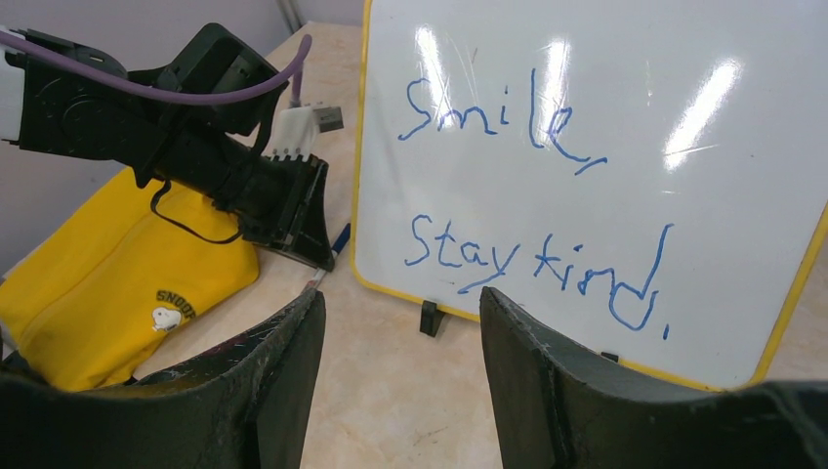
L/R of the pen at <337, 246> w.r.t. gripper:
left
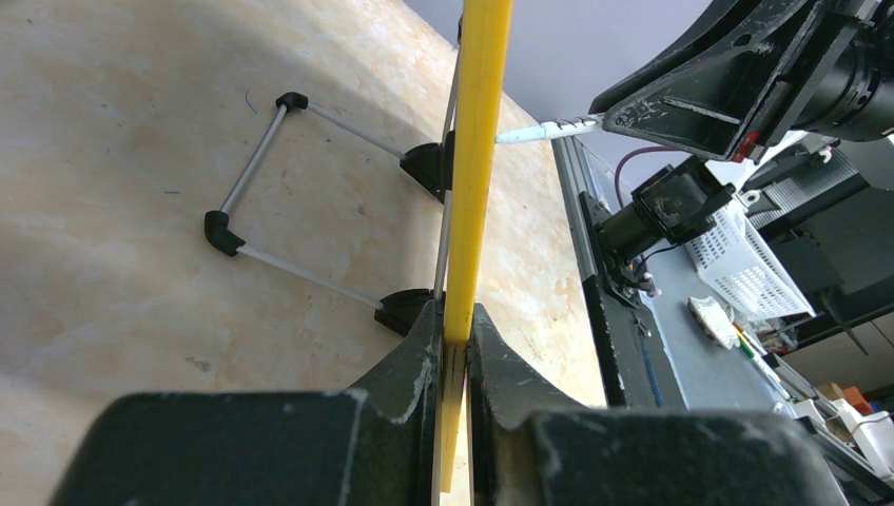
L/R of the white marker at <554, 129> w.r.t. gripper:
right
